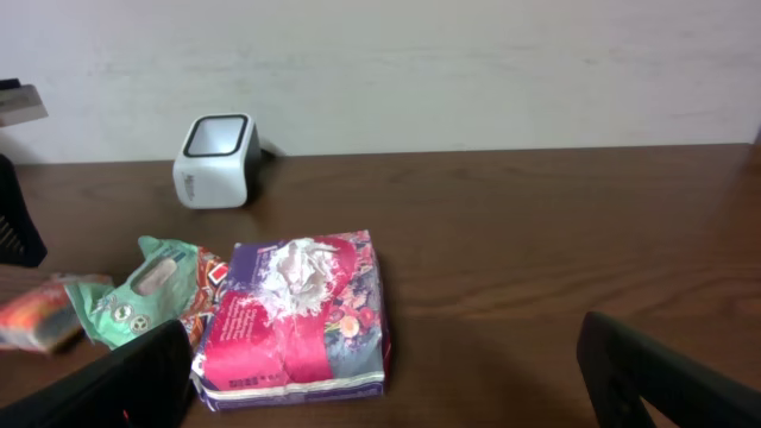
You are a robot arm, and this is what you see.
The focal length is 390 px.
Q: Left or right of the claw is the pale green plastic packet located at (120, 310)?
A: Left
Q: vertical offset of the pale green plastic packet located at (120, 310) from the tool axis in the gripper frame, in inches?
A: Down by 4.5 inches
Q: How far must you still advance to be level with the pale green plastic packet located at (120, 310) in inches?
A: 6.1 inches
